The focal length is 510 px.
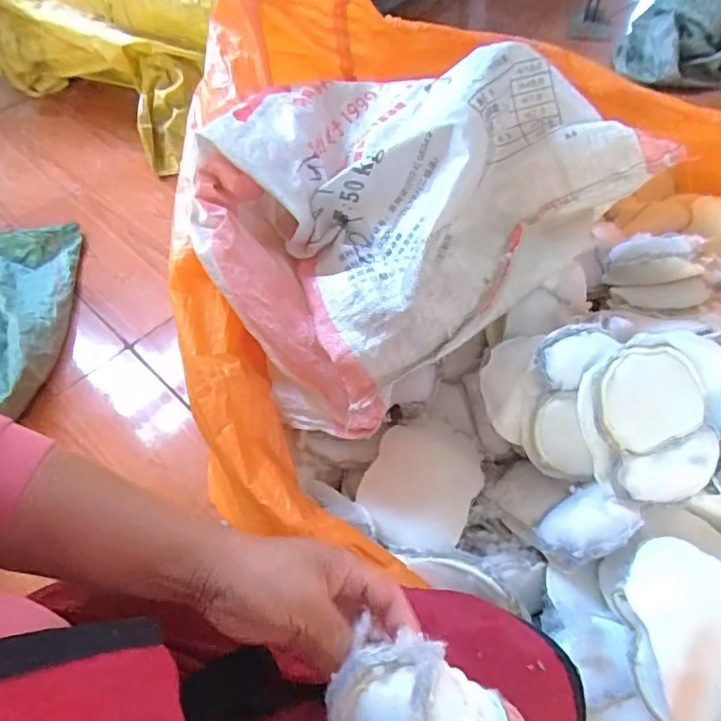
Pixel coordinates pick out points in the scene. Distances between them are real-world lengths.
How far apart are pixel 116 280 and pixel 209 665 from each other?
1024 millimetres

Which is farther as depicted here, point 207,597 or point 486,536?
point 486,536

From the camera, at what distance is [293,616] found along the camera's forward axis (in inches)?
11.91

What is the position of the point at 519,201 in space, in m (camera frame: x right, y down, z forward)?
(0.222, -0.221, 0.708)

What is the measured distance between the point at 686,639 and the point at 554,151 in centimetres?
57.2

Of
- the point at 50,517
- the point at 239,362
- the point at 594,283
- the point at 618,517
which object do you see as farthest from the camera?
the point at 594,283

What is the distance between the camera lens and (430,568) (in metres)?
0.568

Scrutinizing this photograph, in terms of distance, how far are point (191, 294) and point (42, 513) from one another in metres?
0.381

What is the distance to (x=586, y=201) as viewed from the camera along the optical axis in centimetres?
70.1

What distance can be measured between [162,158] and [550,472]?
127.5 cm

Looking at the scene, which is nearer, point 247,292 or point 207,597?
point 207,597

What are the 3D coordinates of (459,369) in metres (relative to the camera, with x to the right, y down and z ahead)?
(0.137, 0.013, 0.704)

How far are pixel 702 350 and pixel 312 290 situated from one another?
48.1 centimetres

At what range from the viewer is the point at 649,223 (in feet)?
3.239

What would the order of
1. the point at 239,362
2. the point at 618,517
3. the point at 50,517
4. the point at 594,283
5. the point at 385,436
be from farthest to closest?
the point at 594,283 → the point at 385,436 → the point at 239,362 → the point at 618,517 → the point at 50,517

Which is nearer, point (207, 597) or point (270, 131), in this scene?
point (207, 597)

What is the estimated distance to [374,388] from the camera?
57.8cm

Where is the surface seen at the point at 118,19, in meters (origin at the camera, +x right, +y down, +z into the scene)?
(-0.643, -0.906, 1.351)

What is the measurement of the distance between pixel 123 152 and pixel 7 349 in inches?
28.64

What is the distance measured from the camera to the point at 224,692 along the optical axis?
34.7cm

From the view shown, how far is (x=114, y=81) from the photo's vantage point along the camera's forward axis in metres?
1.480

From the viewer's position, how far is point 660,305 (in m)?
0.786

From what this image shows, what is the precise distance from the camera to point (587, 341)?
1.914 ft
